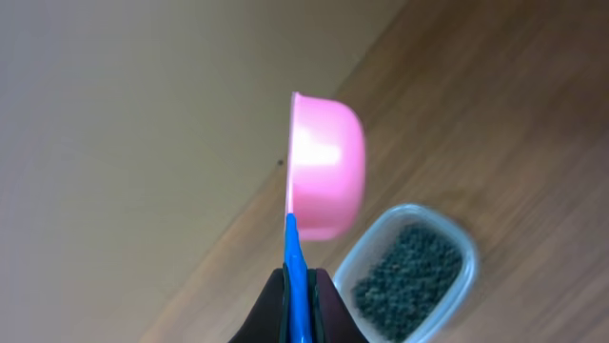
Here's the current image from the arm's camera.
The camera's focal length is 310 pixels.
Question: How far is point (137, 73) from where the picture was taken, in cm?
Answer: roughly 42.2 centimeters

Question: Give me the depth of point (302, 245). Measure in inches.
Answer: roughly 20.5 inches

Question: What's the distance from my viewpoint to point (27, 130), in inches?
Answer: roughly 15.1 inches

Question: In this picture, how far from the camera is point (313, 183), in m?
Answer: roughly 0.127 meters

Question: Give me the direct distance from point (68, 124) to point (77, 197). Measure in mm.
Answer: roughly 112 millimeters

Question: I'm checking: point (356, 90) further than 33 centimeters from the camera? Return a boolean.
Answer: true

